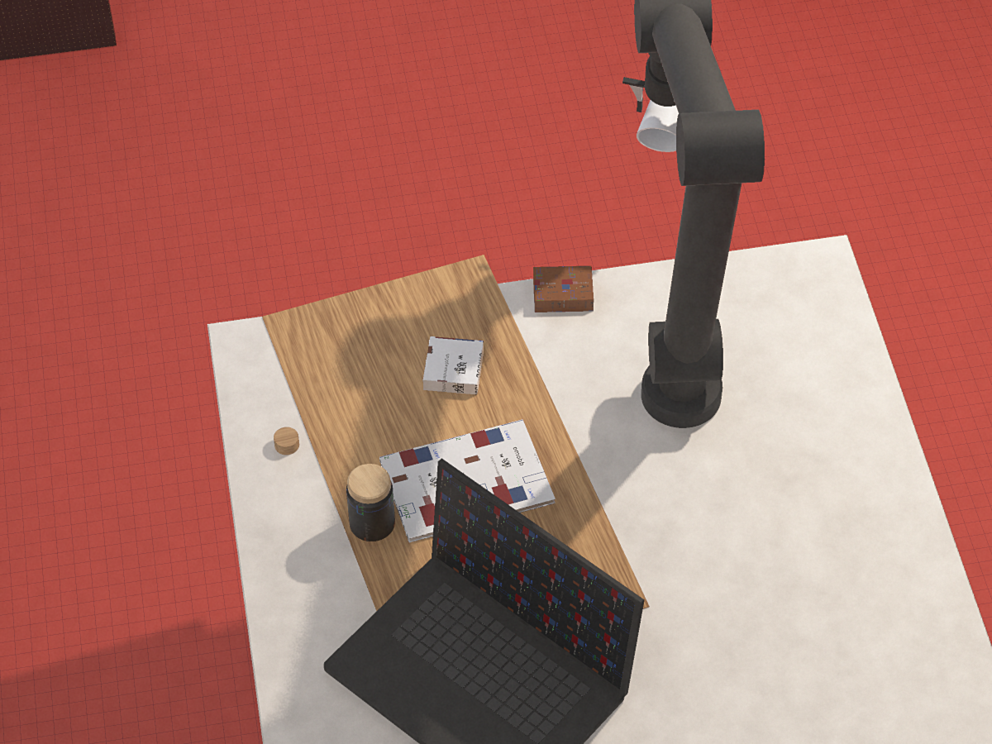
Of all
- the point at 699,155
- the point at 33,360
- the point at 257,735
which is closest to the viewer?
the point at 699,155

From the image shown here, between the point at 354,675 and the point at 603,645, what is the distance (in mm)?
345

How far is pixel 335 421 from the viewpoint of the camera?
11.610 feet

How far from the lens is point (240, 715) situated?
4.10m

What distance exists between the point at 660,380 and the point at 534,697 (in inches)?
20.26

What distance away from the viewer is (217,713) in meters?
4.10

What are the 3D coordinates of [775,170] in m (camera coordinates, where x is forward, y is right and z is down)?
(4.861, 0.566, -0.408)

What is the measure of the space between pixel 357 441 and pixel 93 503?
101.5 cm

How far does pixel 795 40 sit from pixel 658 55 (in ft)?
5.88

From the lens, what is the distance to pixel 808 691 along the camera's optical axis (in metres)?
3.26

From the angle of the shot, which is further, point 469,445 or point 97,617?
point 97,617

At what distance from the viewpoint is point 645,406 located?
139.45 inches

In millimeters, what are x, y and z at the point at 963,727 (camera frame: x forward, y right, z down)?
(3223, 629, 479)

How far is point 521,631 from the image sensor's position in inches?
130.02

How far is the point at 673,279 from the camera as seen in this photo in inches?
128.76

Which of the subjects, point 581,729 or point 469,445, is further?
point 469,445

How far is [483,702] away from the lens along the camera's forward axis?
3.23m
